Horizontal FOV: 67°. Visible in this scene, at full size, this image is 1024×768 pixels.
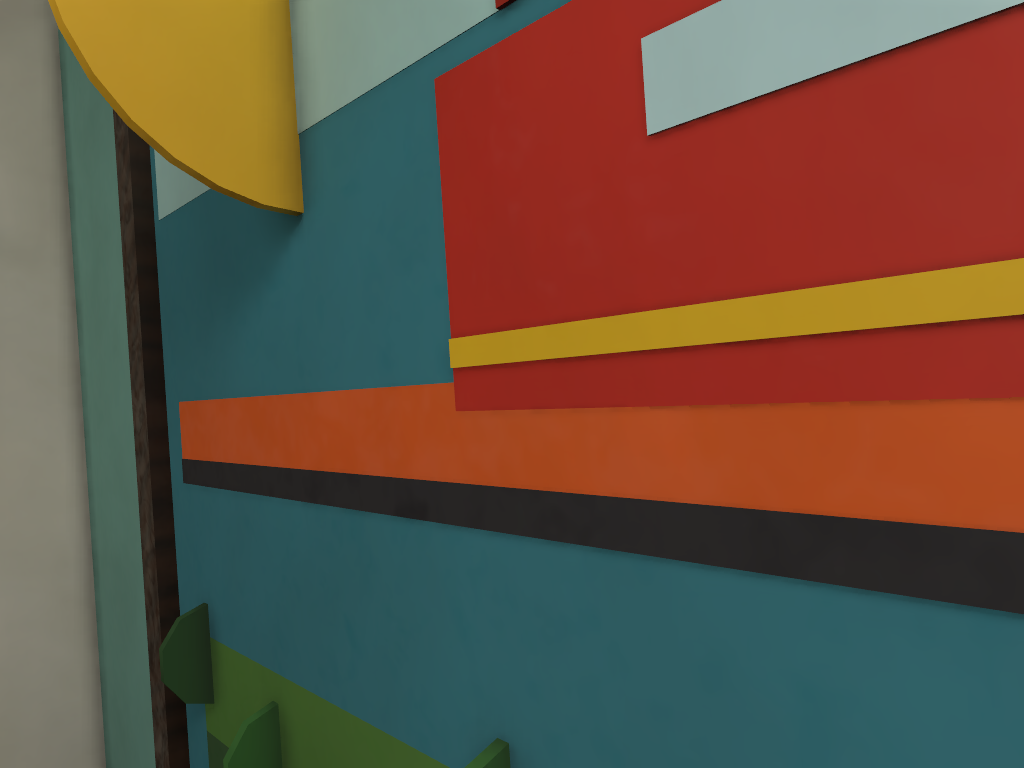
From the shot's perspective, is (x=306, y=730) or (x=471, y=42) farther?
(x=306, y=730)

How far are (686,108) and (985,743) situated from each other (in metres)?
0.302

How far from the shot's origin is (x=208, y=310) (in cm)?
87.2

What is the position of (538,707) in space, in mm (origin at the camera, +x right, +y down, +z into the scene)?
(17, 205, 491)

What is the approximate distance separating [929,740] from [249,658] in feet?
2.308

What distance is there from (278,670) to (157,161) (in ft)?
2.077

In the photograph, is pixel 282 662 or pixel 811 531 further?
pixel 282 662

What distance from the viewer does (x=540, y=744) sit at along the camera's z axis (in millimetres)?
491

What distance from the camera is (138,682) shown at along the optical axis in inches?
54.75

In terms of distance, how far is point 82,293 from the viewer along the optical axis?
154.9cm

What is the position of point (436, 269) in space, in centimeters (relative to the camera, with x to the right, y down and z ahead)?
(-5.3, -8.1, 54.9)

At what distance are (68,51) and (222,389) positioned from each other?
110.8 cm

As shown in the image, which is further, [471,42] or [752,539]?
[471,42]

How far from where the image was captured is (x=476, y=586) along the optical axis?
1.746ft

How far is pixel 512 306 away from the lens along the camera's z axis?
1.599 feet

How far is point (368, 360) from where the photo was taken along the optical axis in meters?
0.623

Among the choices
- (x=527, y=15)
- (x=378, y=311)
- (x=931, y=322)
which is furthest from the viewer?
(x=378, y=311)

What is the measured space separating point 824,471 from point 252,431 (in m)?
0.608

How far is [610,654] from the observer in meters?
0.443

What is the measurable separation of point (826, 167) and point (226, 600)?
30.86 inches

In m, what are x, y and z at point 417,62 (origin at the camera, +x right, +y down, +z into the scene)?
(-0.067, -0.229, 0.553)

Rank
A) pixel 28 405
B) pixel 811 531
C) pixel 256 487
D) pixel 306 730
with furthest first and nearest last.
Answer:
pixel 28 405
pixel 256 487
pixel 306 730
pixel 811 531

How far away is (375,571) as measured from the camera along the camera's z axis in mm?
630
